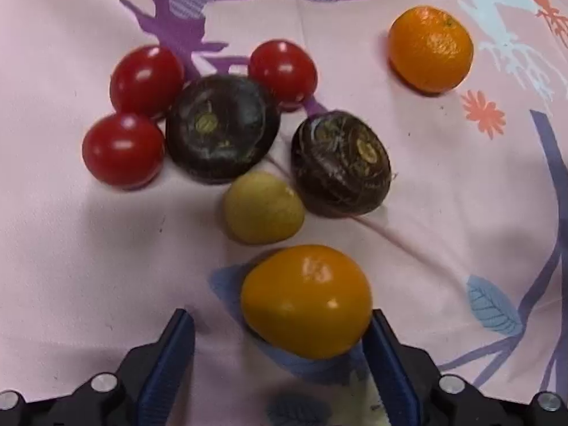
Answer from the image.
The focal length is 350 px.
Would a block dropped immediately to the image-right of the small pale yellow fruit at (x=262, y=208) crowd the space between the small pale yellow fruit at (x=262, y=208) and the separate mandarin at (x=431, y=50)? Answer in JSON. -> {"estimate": "yes"}
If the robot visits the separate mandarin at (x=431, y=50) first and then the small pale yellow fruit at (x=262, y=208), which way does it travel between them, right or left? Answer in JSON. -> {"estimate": "left"}
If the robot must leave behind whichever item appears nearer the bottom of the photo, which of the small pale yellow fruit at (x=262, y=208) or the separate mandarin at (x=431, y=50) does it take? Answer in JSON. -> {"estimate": "the separate mandarin"}
